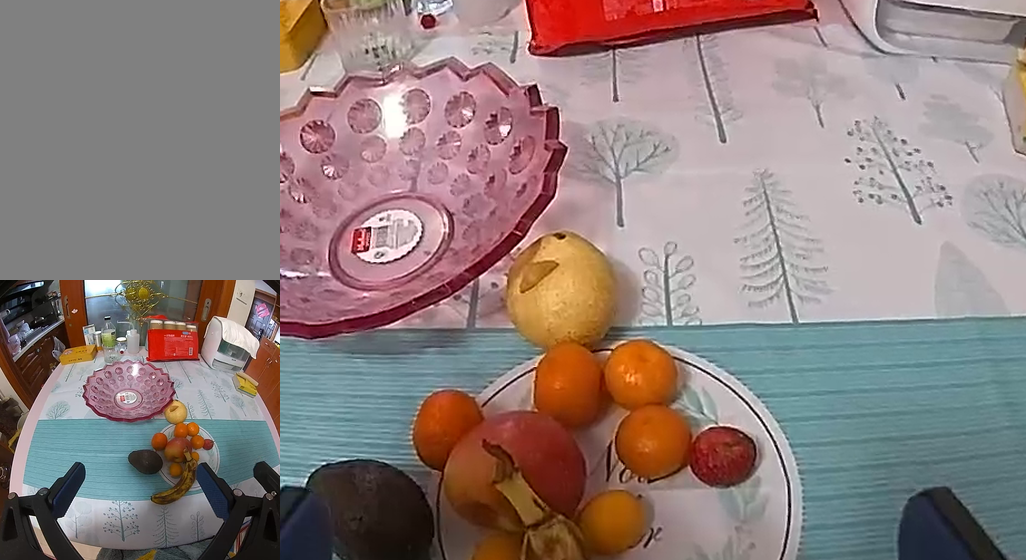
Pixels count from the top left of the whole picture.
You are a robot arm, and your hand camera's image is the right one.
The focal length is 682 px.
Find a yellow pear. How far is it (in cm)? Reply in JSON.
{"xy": [560, 291], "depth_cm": 38.2}
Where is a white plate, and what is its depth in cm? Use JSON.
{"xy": [725, 554], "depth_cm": 33.5}
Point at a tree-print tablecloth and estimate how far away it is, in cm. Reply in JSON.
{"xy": [837, 218], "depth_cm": 48.4}
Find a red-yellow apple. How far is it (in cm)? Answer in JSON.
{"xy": [517, 470], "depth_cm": 29.3}
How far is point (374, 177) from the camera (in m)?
0.521
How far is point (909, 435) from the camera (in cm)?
37.1
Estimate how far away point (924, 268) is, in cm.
45.1
